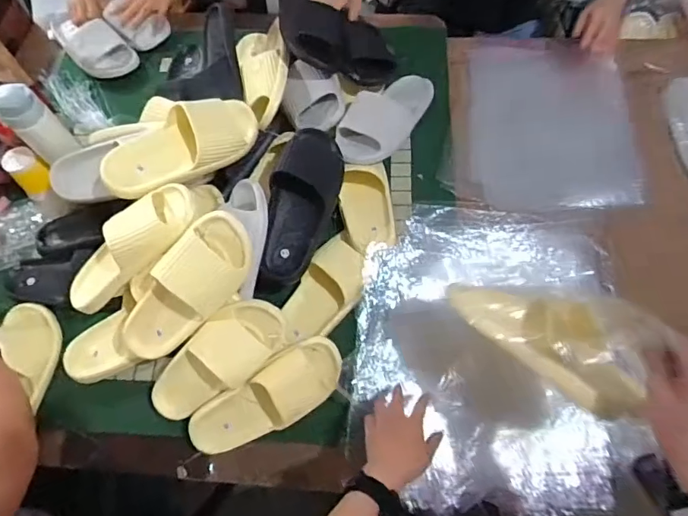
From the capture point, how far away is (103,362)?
760mm

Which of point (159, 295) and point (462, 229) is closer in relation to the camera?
point (159, 295)

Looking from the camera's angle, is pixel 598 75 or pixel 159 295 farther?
pixel 598 75

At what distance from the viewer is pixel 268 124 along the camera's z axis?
2.667 ft

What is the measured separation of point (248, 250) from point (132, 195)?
0.213m

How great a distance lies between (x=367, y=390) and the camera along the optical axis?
2.309 feet

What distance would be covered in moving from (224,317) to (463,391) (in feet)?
1.158

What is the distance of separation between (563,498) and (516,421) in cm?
11.8

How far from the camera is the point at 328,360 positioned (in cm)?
71.2

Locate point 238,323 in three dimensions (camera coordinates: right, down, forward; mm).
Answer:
(-151, 94, 675)

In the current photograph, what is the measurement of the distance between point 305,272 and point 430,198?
0.862 ft

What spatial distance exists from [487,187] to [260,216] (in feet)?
2.415

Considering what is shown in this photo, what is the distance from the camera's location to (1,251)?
0.816 metres

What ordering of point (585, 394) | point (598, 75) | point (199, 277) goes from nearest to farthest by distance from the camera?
1. point (585, 394)
2. point (199, 277)
3. point (598, 75)

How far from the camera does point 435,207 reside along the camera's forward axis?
2.711 ft

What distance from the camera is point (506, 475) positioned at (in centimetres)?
67.1

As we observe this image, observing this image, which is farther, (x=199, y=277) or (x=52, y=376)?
(x=52, y=376)

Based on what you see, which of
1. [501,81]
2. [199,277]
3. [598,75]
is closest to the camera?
[199,277]

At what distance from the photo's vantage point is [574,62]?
876 mm

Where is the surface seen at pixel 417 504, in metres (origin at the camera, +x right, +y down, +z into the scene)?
(0.103, 0.346, 0.662)

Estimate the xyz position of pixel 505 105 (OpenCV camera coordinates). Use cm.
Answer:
(38.0, -36.1, 111.2)

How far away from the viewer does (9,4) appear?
3.219ft

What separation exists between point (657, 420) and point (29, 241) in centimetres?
95.0
